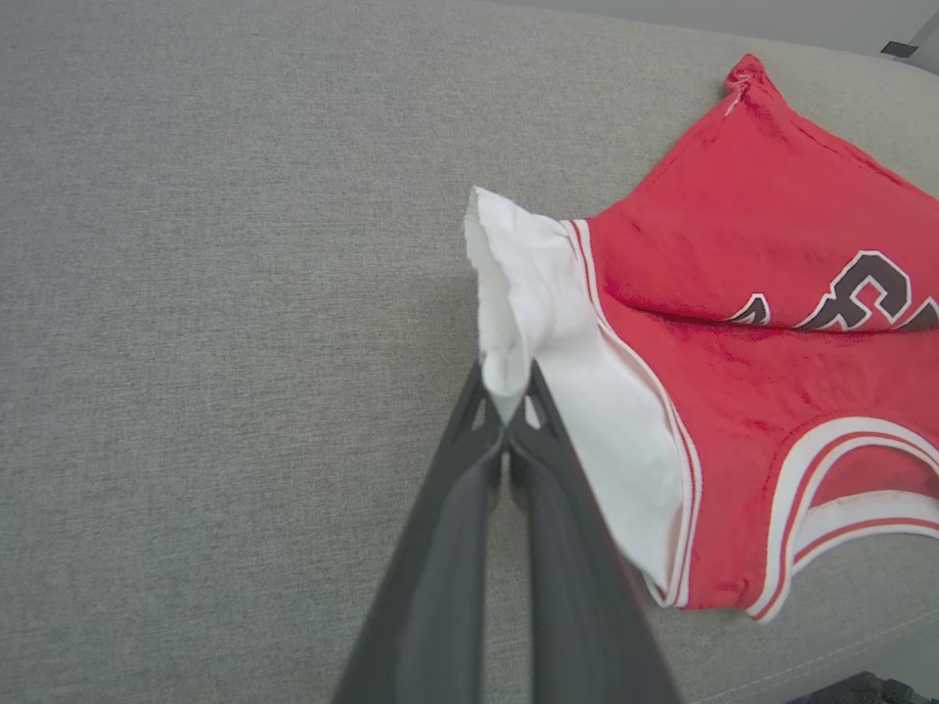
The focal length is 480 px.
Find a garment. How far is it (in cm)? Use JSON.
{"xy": [776, 441], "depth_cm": 23.4}
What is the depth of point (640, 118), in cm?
32.7
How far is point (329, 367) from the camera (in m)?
0.210
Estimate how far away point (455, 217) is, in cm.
25.6
